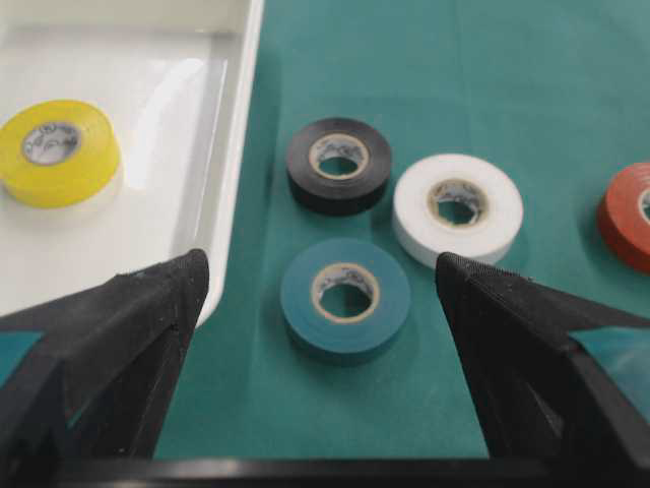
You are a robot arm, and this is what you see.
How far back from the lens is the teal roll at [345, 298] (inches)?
14.5in
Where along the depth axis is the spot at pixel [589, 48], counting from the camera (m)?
0.489m
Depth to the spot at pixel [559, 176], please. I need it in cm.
42.0cm
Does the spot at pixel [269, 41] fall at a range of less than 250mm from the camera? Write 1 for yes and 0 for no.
0
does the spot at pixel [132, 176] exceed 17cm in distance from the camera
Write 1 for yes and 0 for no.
1
